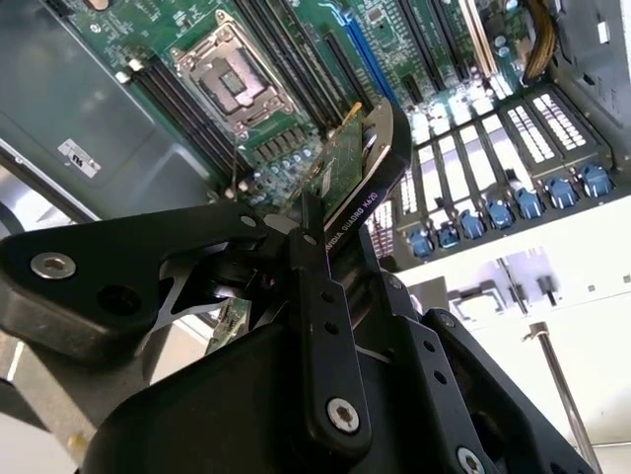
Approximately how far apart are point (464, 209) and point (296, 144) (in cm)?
17.9

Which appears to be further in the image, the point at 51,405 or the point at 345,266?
the point at 345,266

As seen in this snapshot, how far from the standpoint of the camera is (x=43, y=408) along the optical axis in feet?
0.206

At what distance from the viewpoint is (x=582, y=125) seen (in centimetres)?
27.1

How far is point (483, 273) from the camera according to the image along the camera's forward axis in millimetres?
508

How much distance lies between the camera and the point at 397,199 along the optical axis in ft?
1.108

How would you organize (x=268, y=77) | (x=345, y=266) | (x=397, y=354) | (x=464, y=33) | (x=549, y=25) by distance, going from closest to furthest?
(x=397, y=354) → (x=345, y=266) → (x=549, y=25) → (x=464, y=33) → (x=268, y=77)

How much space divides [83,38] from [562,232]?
41.1cm

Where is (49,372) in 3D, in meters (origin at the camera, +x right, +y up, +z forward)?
(-0.043, -0.022, 0.062)

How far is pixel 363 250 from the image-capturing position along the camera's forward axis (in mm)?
129

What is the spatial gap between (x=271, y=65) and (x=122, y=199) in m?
0.170

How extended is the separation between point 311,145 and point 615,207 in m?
0.253

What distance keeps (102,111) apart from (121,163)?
0.162 ft

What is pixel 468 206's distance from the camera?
11.42 inches

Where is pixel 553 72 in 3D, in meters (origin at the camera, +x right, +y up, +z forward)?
(0.195, 0.133, 0.314)

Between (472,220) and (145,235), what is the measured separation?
247 mm

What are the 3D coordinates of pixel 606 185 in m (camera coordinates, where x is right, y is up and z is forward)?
(0.184, 0.032, 0.243)

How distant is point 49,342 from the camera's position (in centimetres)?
6.4

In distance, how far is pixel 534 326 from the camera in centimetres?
74.0

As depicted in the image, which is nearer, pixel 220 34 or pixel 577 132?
pixel 577 132

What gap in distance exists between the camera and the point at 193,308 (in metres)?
0.107

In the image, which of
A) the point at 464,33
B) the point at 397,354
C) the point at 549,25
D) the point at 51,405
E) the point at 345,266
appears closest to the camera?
the point at 51,405
